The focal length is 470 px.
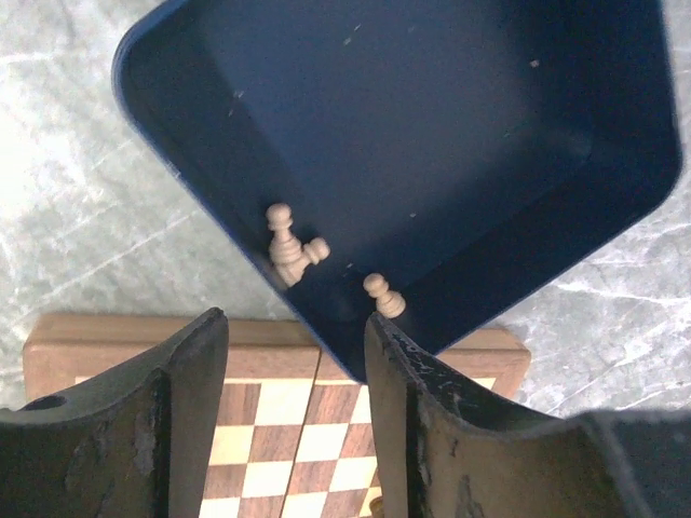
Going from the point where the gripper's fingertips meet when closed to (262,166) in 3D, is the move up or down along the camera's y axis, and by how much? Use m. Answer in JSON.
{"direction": "up", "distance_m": 0.062}

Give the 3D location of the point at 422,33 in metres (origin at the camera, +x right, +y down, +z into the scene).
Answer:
(0.035, -0.103, 0.215)

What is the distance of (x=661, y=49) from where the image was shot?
0.19 metres

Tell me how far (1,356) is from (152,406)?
20.8cm

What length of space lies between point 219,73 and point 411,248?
0.14m

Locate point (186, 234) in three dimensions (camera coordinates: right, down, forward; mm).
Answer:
(-79, -12, 225)

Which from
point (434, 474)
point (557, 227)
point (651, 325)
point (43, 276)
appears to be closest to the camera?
point (434, 474)

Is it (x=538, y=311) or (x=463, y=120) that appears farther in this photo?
(x=538, y=311)

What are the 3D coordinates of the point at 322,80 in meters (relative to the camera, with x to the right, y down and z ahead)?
(-0.011, -0.081, 0.211)

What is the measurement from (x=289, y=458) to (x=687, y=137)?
30.7cm

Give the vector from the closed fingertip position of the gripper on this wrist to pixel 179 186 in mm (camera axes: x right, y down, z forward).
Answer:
(-62, -53, 65)

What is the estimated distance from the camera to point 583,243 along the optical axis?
23.4 cm

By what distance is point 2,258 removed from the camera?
205 mm

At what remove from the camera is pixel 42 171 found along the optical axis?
0.19 metres

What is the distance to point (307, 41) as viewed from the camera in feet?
0.66

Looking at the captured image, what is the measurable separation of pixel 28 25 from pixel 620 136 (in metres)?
0.28

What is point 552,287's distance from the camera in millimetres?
316

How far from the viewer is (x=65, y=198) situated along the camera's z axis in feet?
0.66

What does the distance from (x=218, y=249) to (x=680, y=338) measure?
367 millimetres

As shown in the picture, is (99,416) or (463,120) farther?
(463,120)

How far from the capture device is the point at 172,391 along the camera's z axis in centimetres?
8.7

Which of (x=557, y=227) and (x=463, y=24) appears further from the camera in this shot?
(x=557, y=227)

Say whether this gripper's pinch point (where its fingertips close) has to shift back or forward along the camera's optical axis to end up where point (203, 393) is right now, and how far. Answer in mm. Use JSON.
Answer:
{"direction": "back", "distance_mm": 36}

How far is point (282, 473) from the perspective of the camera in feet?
0.93

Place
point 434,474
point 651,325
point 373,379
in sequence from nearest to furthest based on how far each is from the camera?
1. point 434,474
2. point 373,379
3. point 651,325

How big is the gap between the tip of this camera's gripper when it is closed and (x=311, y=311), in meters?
0.11

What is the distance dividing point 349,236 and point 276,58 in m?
0.10
